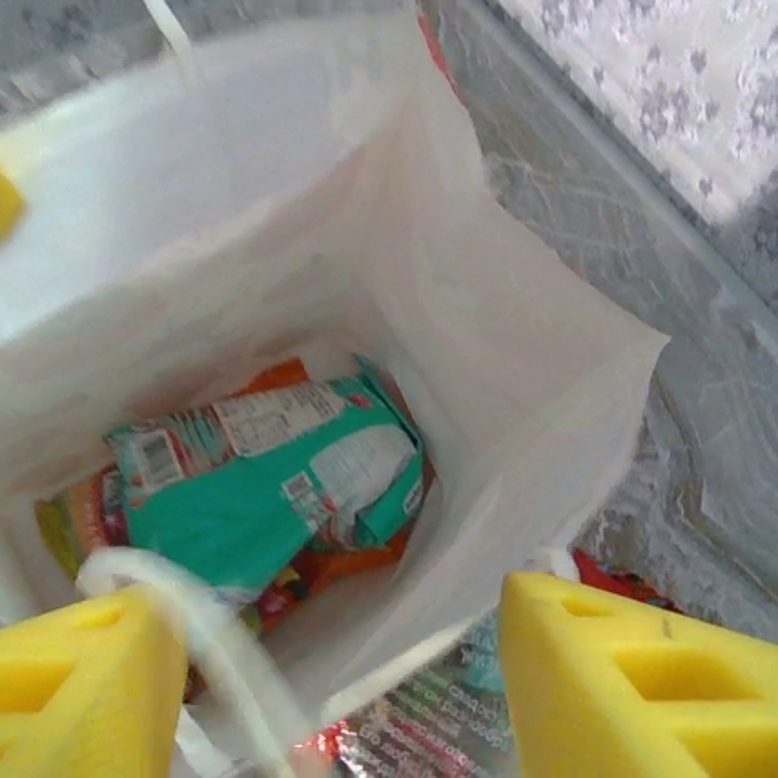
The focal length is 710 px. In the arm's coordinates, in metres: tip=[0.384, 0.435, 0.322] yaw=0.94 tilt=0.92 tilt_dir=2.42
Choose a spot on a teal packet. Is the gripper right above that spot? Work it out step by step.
Teal packet: at (268, 487)
Going straight down, the gripper lands at: (279, 683)
Error right in the picture ≈ -0.009 m
Error up in the picture ≈ 0.080 m
Picture right, in the arm's axes = (cos(yaw), sin(yaw)) = (cos(0.94), sin(0.94)) = (0.590, 0.808)
Picture up, in the arm's axes = (-sin(yaw), cos(yaw)) = (-0.808, 0.590)
Move = error right × picture right + error up × picture up = -0.009 × (0.590, 0.808) + 0.080 × (-0.808, 0.590) = (-0.070, 0.040) m
New position = tip + move = (0.384, 0.435) + (-0.070, 0.040) = (0.314, 0.475) m
Distance to move = √((-0.070)² + 0.040²) = 0.081 m
Lined up (within 0.02 m)? 0.081 ≥ 0.02, so no
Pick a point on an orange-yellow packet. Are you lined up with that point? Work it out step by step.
Orange-yellow packet: at (70, 523)
Going straight down, the gripper lands at: (279, 683)
Error right in the picture ≈ -0.109 m
Error up in the picture ≈ 0.074 m
Picture right, in the arm's axes = (cos(yaw), sin(yaw)) = (cos(0.94), sin(0.94)) = (0.590, 0.808)
Picture up, in the arm's axes = (-sin(yaw), cos(yaw)) = (-0.808, 0.590)
Move = error right × picture right + error up × picture up = -0.109 × (0.590, 0.808) + 0.074 × (-0.808, 0.590) = (-0.124, -0.044) m
New position = tip + move = (0.384, 0.435) + (-0.124, -0.044) = (0.260, 0.391) m
Distance to move = √((-0.124)² + (-0.044)²) = 0.132 m
Lined up (within 0.02 m)? 0.132 ≥ 0.02, so no
